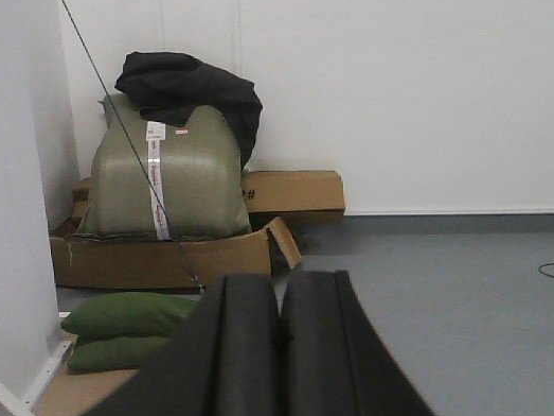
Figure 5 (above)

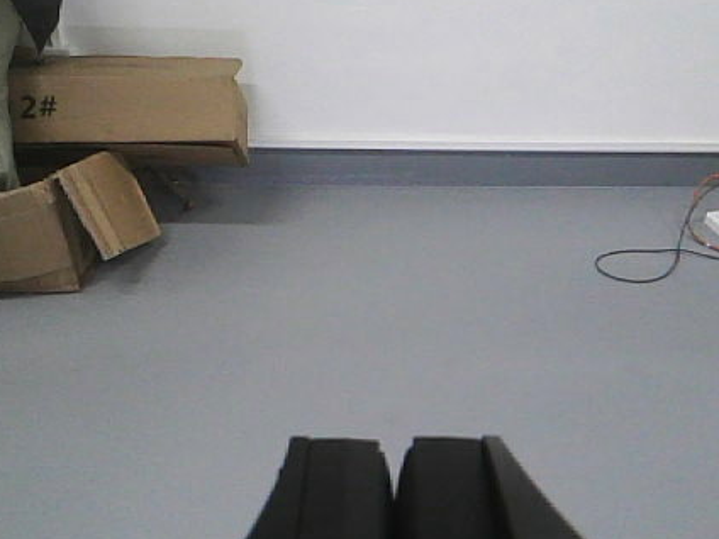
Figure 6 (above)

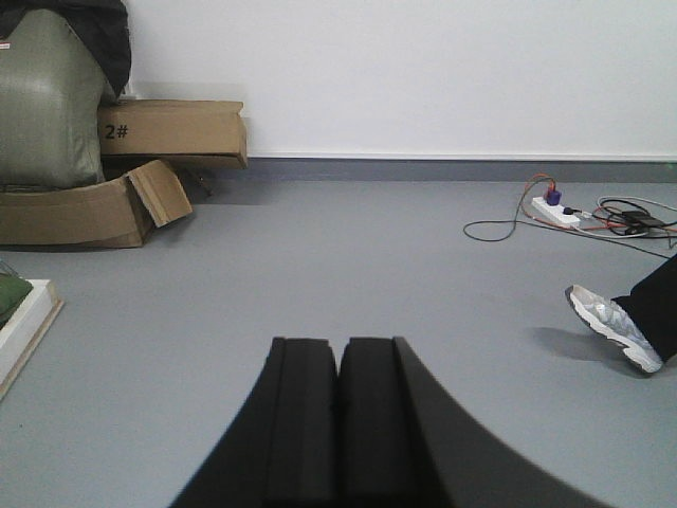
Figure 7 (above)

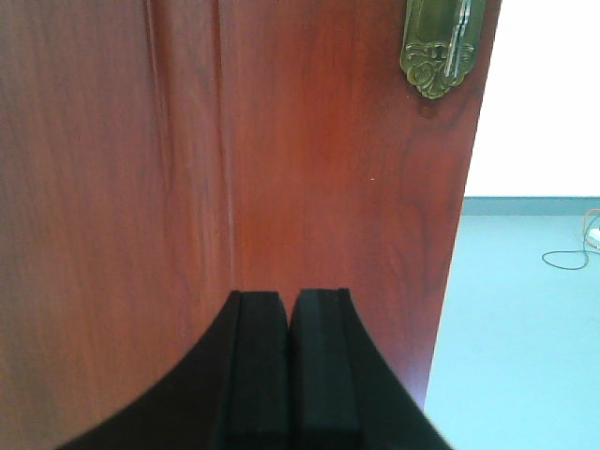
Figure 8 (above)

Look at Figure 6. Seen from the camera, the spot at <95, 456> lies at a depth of 143 cm.
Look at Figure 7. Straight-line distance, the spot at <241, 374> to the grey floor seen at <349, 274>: 53 cm.
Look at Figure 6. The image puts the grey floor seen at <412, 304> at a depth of 182 cm.
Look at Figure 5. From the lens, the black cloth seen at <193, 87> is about 212 cm away.
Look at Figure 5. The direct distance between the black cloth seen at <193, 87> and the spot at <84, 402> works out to 122 cm.
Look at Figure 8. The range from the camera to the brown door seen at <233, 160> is 44 cm.
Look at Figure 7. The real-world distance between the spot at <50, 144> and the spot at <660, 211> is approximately 225 cm.
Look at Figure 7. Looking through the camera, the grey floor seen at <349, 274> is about 172 cm away.
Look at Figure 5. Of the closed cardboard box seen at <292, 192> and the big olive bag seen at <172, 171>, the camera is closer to the big olive bag.
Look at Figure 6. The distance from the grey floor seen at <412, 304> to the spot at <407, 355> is 19 cm.
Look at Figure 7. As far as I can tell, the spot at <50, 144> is 161 cm from the camera.
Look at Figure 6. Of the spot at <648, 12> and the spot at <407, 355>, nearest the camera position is the spot at <407, 355>.
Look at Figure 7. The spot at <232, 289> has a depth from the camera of 163 cm.
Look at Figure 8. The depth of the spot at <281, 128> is 43 cm.
